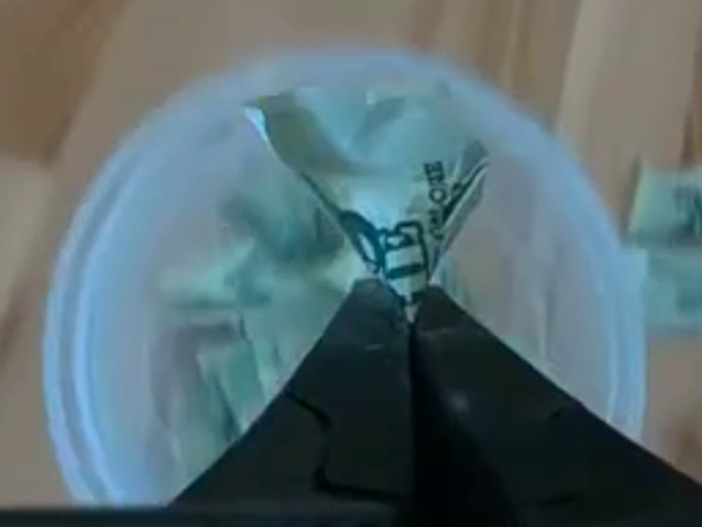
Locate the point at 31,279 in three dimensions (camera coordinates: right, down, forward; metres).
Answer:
(-0.080, 0.004, 0.221)

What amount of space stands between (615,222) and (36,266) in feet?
0.549

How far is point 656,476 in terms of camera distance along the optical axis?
6.6cm

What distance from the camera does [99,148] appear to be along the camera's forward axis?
0.231 m

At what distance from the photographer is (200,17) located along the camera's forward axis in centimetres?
24.5

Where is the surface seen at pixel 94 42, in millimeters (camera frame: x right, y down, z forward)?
(-70, -60, 235)

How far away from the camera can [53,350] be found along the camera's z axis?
0.220 meters

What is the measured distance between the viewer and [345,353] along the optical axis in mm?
88

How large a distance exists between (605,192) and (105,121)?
5.92 inches

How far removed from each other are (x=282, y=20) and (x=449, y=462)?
0.645ft

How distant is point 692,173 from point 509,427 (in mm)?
232

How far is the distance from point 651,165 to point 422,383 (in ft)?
0.711

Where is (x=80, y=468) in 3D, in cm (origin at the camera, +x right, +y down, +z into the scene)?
(-6.5, 4.9, 21.7)

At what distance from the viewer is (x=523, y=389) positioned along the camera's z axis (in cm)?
8.1

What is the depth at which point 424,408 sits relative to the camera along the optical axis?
0.279ft

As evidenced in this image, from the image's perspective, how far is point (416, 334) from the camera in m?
0.094

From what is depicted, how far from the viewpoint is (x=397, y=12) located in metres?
0.263

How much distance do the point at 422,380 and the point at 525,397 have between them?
1.2 cm
